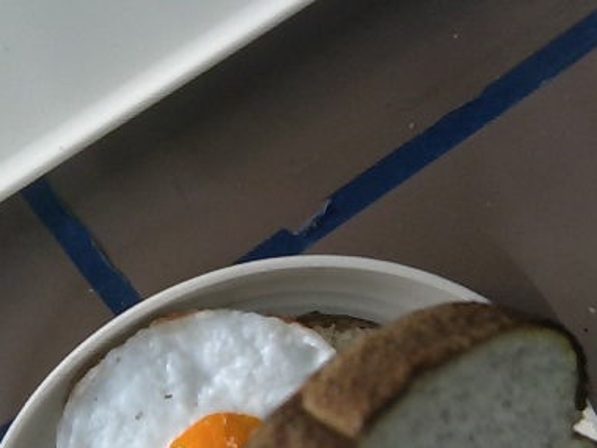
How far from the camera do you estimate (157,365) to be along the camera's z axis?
0.659 ft

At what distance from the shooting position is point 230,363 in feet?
0.67

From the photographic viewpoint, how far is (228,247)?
22.4 cm

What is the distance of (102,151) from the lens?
0.21 meters

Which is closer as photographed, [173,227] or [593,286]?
[173,227]

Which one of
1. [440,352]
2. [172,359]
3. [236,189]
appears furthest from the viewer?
[236,189]

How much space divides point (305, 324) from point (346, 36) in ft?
0.28

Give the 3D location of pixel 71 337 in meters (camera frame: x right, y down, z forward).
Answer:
(-0.070, 0.035, 0.222)

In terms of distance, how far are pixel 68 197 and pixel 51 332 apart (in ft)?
0.14

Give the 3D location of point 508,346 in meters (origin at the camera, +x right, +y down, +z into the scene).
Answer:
(0.038, 0.022, 0.132)

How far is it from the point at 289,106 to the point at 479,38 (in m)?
0.06

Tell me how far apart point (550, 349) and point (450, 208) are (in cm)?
9.6

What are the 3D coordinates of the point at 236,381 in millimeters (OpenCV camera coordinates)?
(-17, 44, 203)

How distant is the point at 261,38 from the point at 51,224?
83mm

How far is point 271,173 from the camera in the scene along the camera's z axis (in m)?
0.22

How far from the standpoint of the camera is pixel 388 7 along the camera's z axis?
0.724 ft

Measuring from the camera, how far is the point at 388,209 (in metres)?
0.23

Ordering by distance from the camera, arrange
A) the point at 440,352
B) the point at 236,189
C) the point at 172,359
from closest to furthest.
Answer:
the point at 440,352
the point at 172,359
the point at 236,189

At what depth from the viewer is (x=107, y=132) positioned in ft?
0.69

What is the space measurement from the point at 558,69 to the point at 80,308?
0.539 ft

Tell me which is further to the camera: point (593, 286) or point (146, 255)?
point (593, 286)

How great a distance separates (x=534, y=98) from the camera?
0.23m
